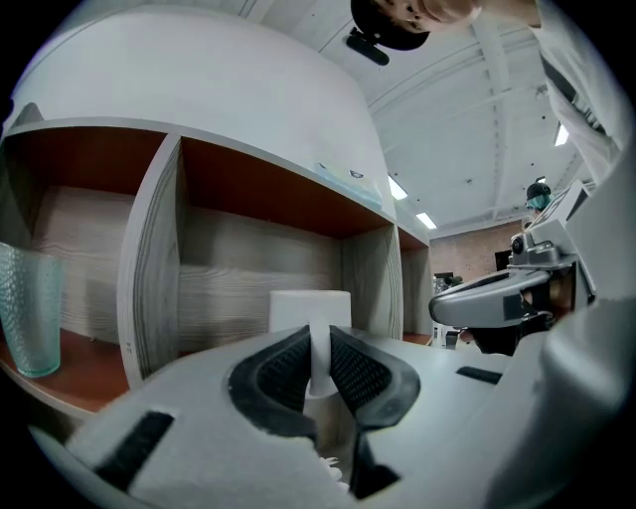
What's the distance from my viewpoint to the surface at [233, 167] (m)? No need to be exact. I'd estimate 0.11m.
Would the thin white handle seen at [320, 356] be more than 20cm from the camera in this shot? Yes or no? No.
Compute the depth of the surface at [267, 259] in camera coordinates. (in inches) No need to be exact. Estimated at 9in.
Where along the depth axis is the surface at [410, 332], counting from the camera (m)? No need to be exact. 0.40m, roughly.
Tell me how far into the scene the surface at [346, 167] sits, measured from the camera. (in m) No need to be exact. 0.41m.
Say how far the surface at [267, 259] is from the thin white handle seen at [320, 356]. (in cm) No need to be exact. Around 17cm.
